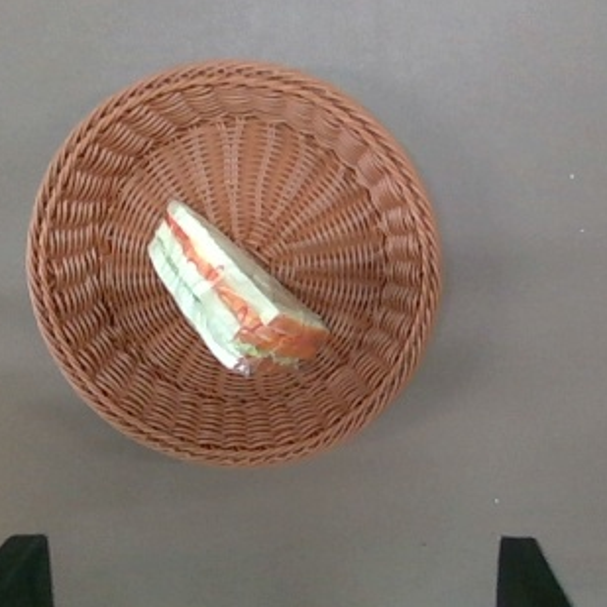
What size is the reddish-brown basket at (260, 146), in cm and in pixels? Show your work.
True span ~ 29.0 cm
Opposite edges: (28, 263), (439, 263)
Apparent span = 439 - 28 = 411 px
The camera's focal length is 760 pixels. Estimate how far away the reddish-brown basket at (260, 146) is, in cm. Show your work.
Depth = focal length * true span / apparent span = 760 * 29.0 / 411 = 53.6 cm
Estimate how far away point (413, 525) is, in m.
0.651
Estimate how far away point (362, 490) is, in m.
0.642
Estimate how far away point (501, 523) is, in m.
0.651
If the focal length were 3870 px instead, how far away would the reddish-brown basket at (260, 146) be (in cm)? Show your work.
Depth = focal length * true span / apparent span = 3870 * 29.0 / 411 = 273.1 cm
